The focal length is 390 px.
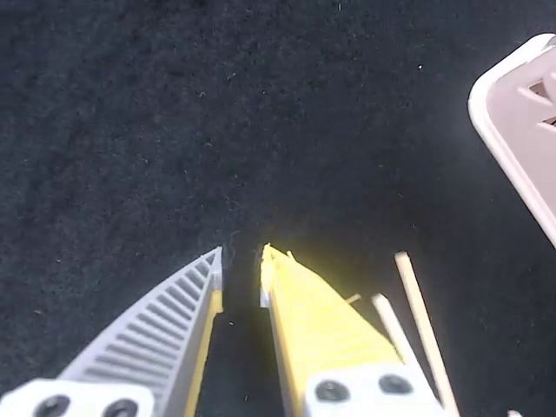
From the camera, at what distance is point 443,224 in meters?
0.177

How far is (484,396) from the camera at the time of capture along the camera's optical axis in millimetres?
176

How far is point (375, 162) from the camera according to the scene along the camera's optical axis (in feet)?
0.567

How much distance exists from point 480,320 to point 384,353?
0.117m

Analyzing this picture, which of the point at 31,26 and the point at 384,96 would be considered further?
the point at 384,96

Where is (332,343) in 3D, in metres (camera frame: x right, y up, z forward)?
(0.015, -0.032, 0.090)

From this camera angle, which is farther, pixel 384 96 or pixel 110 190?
pixel 384 96

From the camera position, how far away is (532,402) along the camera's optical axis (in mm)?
180

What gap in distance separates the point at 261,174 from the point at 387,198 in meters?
0.057

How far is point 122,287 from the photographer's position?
146mm

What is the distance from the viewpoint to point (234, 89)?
0.530 feet

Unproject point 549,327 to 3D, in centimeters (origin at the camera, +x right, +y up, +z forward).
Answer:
(13.2, -5.8, 18.4)

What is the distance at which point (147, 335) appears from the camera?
0.091 metres

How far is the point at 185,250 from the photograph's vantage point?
0.152 metres

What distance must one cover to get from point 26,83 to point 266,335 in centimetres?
13.0

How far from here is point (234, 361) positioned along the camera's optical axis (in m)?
0.153

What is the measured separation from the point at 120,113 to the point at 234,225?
6.1 cm

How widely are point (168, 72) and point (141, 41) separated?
1.5 centimetres

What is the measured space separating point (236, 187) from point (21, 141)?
80mm

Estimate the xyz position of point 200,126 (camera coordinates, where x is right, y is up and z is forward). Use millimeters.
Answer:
(-27, 31, 157)
